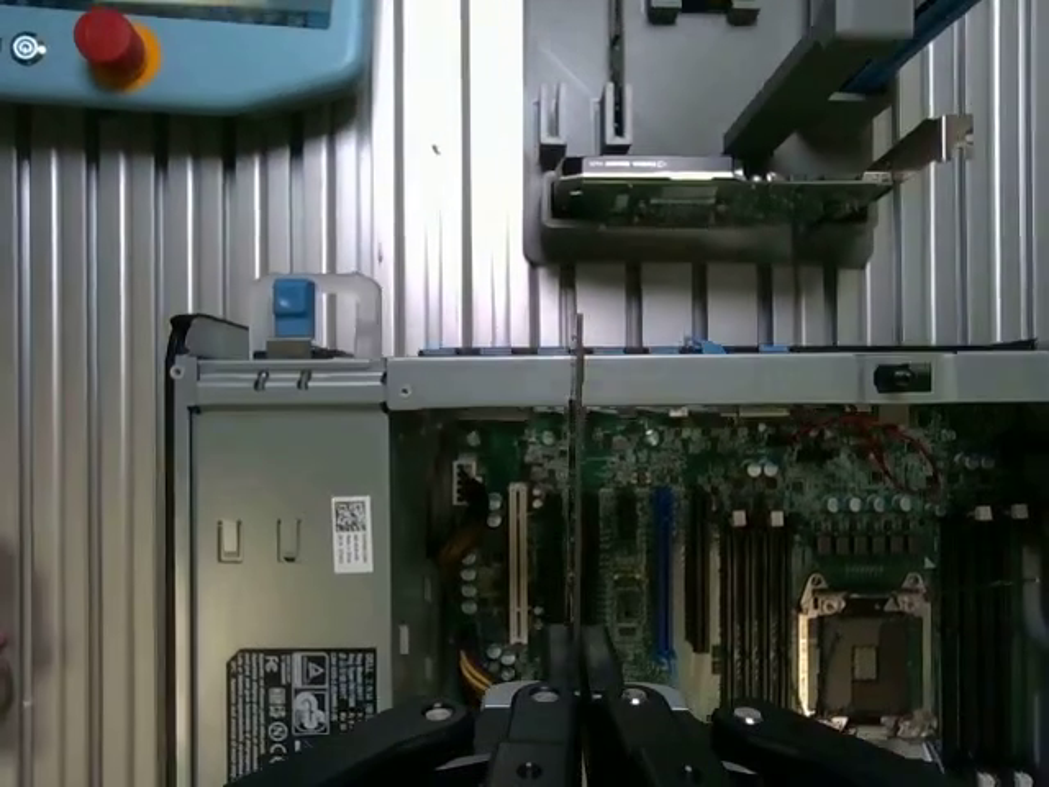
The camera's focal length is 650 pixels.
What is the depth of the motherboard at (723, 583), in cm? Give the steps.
True size ~ 32.5 cm
Edge pixels: (448, 583), (1017, 583)
Apparent size = 1017 - 448 = 569 px
Distance from the camera = focal length * true size / apparent size = 650 * 32.5 / 569 = 37.1 cm
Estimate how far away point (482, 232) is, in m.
0.383
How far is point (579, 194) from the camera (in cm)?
32.2
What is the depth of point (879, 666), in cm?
36.5
